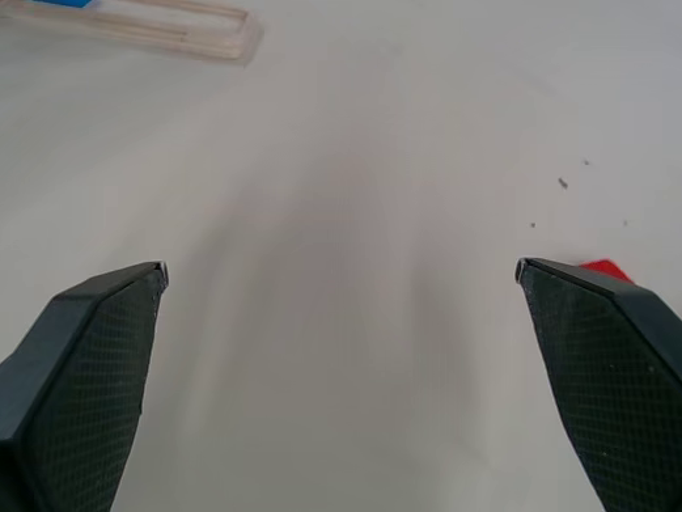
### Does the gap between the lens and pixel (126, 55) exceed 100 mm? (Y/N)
Y

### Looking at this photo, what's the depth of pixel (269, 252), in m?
0.197 m

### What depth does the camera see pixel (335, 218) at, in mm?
215 mm

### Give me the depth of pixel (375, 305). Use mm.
188 mm

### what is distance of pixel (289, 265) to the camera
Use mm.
194 mm

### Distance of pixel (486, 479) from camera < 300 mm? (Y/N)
Y

